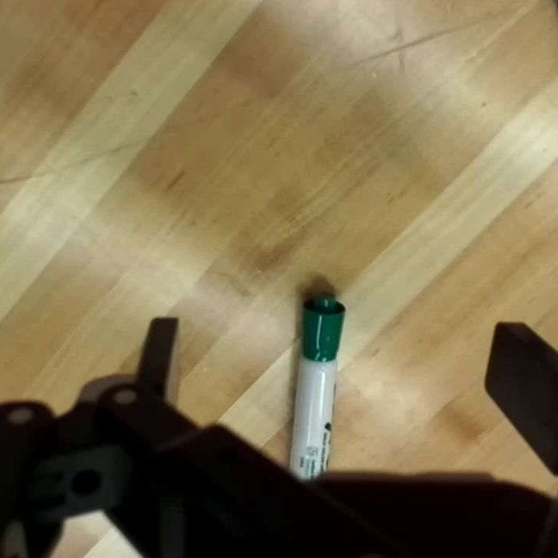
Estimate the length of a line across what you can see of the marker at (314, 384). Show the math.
Physical span ≈ 1.8 cm
Edges: (296, 383), (335, 387)
Apparent span = √((335 − 296)² + (387 − 383)²) = 39 px
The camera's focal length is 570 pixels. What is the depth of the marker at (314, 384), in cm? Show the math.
Distance from the camera = focal length × physical span / apparent span = 570 × 1.8 / 39 = 26.3 cm
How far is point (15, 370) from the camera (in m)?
0.255
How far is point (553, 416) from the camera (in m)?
0.129
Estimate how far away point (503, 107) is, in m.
0.229
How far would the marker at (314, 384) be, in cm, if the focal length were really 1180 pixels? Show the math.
Distance from the camera = focal length × physical span / apparent span = 1180 × 1.8 / 39 = 54.5 cm
